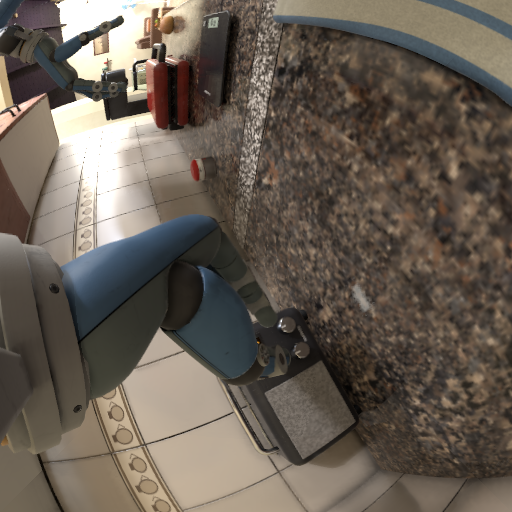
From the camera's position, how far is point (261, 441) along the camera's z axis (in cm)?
33.2

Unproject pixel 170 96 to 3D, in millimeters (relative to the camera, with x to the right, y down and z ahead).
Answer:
(-265, -494, 570)

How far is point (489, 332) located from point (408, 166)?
6.57 inches

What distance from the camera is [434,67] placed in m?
0.100

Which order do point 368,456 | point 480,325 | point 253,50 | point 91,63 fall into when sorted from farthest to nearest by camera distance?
point 91,63, point 368,456, point 253,50, point 480,325

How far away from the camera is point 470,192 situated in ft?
0.394

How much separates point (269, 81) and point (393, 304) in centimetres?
34.8

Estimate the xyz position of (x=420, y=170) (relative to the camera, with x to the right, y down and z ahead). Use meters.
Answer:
(0.141, -0.073, 0.155)

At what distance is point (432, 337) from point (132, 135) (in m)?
1.310

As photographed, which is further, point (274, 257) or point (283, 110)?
point (274, 257)

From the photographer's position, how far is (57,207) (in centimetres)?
60.0

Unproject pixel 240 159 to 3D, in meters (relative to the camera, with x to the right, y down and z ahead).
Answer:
(-0.032, -0.200, 0.453)

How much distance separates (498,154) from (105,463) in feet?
2.173

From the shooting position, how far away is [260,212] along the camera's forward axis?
446 mm

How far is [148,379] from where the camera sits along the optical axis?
37.2cm

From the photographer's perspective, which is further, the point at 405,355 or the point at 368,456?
the point at 368,456

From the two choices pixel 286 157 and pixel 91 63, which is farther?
pixel 91 63

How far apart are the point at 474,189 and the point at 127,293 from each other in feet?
0.747

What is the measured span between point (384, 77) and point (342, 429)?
46.4cm

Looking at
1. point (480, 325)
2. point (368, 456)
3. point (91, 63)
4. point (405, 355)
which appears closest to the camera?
point (480, 325)

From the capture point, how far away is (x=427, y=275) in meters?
0.178

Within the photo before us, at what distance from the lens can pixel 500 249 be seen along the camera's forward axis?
107 mm

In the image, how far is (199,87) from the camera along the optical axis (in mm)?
477
